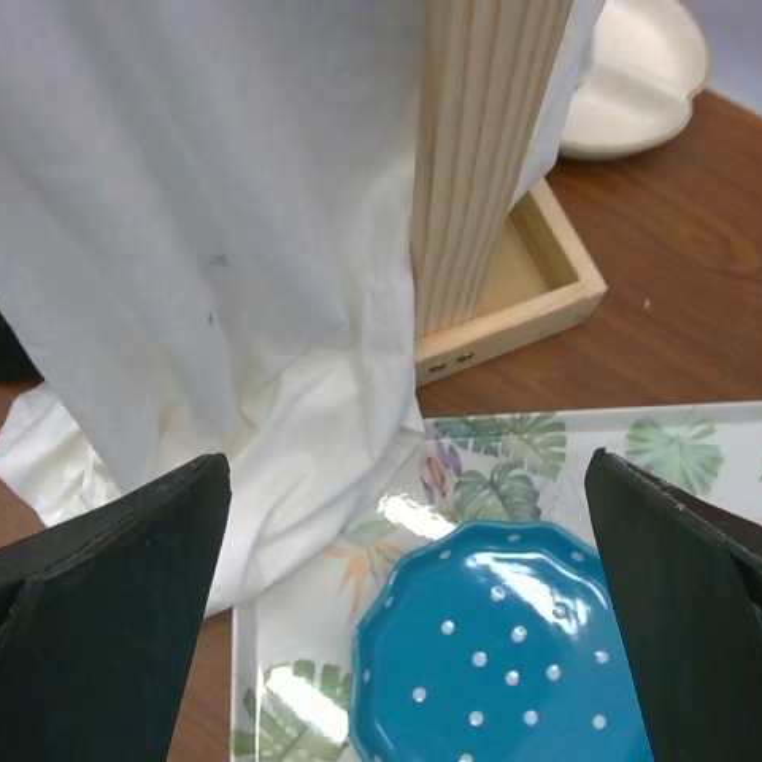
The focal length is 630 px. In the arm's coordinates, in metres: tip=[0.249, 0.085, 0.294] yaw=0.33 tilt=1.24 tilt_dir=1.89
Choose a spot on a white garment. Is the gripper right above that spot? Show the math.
White garment: pixel (172, 183)
Spot straight below the gripper: (395, 565)
Error right in the picture ~ -0.074 m
Error up in the picture ~ 0.093 m
Picture right, in the arm's axes = (cos(yaw), sin(yaw)) = (cos(0.33), sin(0.33)) = (0.946, 0.324)
Picture up, in the arm's axes = (-sin(yaw), cos(yaw)) = (-0.324, 0.946)
Move = error right * picture right + error up * picture up = -0.074 * (0.946, 0.324) + 0.093 * (-0.324, 0.946) = (-0.100, 0.064) m
Target = tip + move = (0.249, 0.085) + (-0.100, 0.064) = (0.149, 0.149) m
Length of the move = sqrt((-0.100)**2 + 0.064**2) = 0.119 m
Lined up (within 0.02 m)? 0.119 >= 0.02, so no
